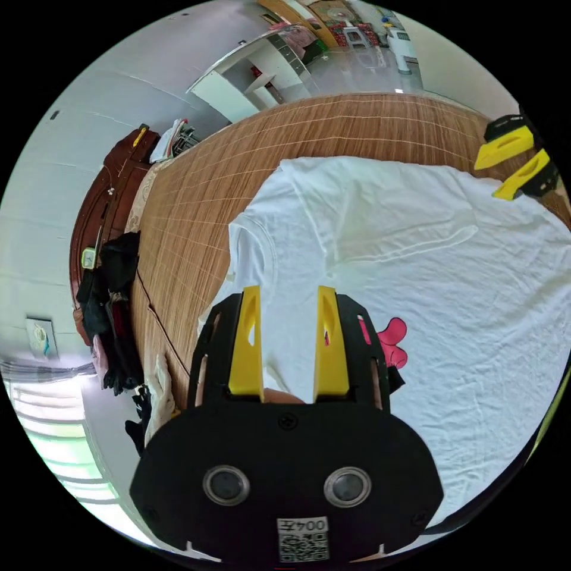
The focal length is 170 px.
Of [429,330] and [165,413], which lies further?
[165,413]

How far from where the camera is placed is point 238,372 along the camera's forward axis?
0.07 metres

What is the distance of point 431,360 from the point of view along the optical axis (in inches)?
6.11

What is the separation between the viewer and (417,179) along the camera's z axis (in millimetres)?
165

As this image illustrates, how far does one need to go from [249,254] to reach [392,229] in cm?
25.1

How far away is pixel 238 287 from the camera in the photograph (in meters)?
0.32

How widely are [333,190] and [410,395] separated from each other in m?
0.32

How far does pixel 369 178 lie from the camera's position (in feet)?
0.68

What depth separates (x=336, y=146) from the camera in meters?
0.24

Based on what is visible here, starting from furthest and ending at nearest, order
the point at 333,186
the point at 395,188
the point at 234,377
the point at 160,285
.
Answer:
the point at 160,285 > the point at 333,186 > the point at 395,188 > the point at 234,377

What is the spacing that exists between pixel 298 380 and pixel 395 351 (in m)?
0.15

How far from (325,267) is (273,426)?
221 millimetres

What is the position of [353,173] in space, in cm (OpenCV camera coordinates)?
(10.4, -18.5, 21.6)

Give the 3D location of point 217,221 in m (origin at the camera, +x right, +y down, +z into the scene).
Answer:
(-0.181, -0.178, 0.392)

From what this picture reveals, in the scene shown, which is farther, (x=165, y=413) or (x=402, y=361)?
(x=165, y=413)

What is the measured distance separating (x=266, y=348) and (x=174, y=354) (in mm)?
402

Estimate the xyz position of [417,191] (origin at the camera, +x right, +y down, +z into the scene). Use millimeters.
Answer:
(184, -141, 170)

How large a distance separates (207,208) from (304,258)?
1.200 feet

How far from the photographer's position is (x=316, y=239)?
0.825ft

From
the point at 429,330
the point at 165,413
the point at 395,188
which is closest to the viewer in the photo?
the point at 429,330

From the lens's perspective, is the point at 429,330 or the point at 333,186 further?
the point at 333,186

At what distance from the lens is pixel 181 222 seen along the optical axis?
1.739 ft

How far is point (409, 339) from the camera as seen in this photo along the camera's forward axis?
6.89 inches
